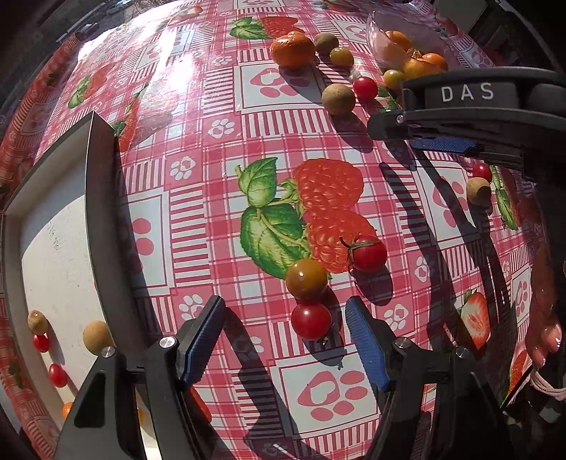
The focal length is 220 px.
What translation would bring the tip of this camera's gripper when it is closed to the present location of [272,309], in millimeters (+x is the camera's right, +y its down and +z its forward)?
(-7, 5, -6)

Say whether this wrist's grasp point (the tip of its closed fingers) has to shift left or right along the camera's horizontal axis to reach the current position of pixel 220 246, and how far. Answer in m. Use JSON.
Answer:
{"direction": "left", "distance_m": 0.038}

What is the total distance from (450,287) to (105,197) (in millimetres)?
264

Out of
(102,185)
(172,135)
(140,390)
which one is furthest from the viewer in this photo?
(172,135)

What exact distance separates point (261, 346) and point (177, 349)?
0.061 m

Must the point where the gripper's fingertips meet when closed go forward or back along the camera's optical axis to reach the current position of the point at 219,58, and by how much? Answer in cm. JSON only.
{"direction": "forward", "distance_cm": 2.0}

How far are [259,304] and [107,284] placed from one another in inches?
3.72

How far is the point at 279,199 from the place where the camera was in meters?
0.133

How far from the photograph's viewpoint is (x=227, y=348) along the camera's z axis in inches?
4.72

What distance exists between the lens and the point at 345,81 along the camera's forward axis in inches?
6.02

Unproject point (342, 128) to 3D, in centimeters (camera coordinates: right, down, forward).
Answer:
(4.3, -8.4, 14.4)

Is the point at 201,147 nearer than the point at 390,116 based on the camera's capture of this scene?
No

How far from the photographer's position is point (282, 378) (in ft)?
0.390

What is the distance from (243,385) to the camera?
0.383 ft

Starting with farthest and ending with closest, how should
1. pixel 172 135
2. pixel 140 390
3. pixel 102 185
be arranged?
pixel 172 135, pixel 102 185, pixel 140 390

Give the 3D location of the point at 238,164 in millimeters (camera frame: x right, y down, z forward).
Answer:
(-31, -51, 135)

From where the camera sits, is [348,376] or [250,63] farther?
[250,63]

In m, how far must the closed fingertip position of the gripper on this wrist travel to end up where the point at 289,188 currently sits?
0.069

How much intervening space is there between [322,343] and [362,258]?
57 millimetres

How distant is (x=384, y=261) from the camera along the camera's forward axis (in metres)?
0.117

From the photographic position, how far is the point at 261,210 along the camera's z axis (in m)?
0.132

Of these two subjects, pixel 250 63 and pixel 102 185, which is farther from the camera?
pixel 250 63

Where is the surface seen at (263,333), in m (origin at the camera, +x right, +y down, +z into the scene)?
(-0.013, 0.055, 0.123)

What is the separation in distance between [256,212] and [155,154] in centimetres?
9.4

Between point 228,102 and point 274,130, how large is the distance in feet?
0.160

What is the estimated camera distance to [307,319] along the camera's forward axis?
11.0cm

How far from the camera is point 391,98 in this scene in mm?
153
